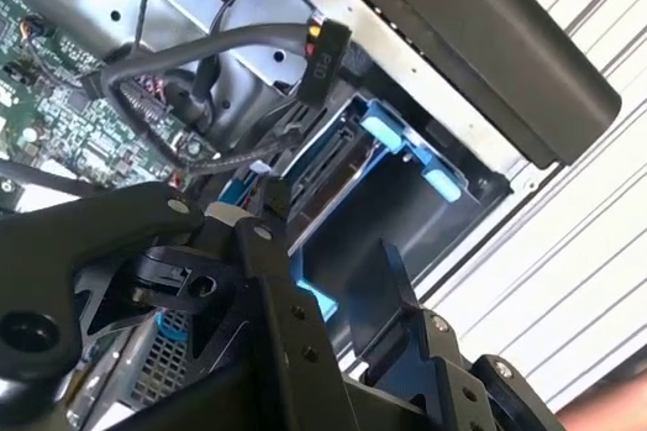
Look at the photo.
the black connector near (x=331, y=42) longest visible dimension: 23 mm
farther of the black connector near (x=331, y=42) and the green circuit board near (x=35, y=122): The green circuit board
